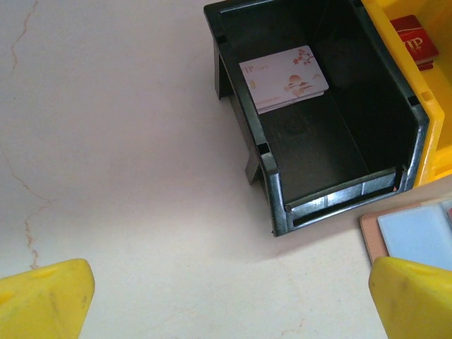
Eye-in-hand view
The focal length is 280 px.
Which way should the camera pan to bring the black bin near column 335, row 152 to the middle of the frame: left or right?
=> Right.
Is it false that the red card near column 422, row 51 sits left of the photo's centre?
=> Yes.
Would shoving the red card near column 422, row 51 rightward bring it closer to the middle of the picture?
=> No.
